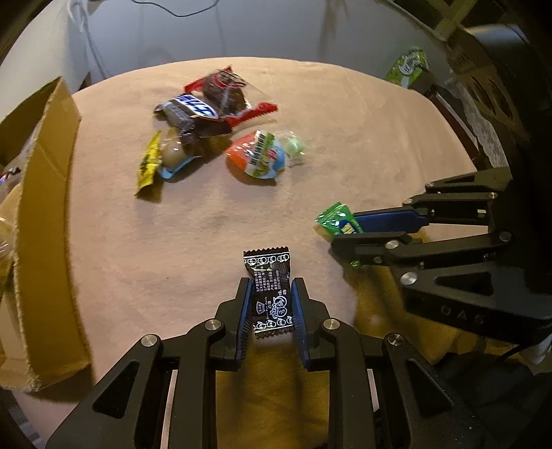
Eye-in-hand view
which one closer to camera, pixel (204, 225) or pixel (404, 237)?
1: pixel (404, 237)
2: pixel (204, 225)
1

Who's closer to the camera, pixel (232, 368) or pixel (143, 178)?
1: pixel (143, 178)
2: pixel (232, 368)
2

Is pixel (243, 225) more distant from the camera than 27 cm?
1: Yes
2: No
2

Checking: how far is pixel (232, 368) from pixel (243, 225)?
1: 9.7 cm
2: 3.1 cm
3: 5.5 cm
1

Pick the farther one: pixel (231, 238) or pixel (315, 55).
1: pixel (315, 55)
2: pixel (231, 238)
1

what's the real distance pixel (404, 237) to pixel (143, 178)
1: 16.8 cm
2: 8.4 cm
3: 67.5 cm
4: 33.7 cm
1

